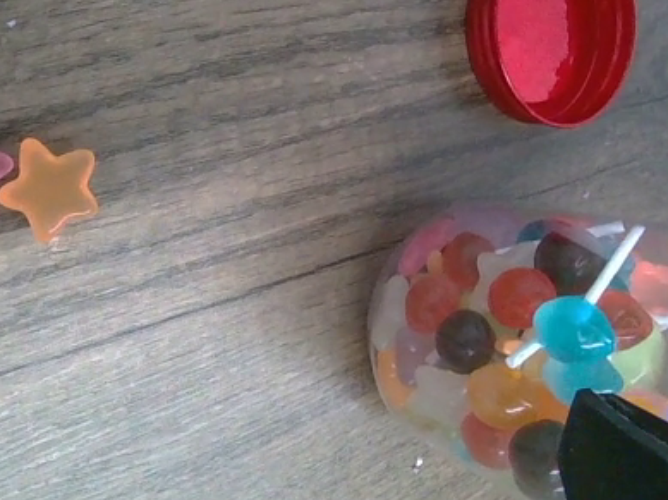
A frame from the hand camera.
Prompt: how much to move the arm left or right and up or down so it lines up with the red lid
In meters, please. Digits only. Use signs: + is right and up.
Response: (0.100, 0.032)

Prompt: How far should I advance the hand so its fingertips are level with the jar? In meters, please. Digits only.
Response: 0.057

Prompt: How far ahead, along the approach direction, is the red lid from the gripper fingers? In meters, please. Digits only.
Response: 0.153

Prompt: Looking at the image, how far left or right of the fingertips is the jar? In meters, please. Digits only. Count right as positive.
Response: 0.055

